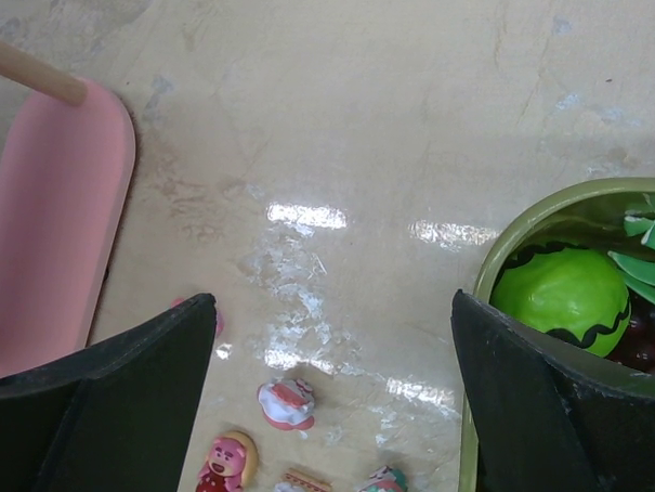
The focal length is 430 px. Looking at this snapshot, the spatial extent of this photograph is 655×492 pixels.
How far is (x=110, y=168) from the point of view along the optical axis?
0.47 meters

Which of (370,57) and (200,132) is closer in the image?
(370,57)

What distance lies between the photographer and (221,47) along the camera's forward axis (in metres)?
0.47

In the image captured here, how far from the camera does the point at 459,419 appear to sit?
0.38 metres

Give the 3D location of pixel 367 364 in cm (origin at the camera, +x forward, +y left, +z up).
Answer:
(40.7, -3.8, -11.4)

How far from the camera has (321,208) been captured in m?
0.43

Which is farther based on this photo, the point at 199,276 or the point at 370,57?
the point at 199,276

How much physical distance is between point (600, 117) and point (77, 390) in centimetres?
42.3

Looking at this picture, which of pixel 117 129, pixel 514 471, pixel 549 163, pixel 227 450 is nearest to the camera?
pixel 514 471

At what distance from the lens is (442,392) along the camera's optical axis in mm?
386

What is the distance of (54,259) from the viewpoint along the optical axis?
0.49 meters

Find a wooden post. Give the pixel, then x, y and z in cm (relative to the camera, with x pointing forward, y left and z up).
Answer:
[29, 72], at (42.2, 29.4, 17.1)

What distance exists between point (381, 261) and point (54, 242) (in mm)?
374

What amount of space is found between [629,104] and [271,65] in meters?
0.34

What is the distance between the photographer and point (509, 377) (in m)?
0.10

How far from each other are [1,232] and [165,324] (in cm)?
53.3

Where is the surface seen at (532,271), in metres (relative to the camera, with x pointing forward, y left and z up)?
(0.256, -0.125, -0.016)

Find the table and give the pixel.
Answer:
[332, 309]

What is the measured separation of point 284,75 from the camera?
449 millimetres
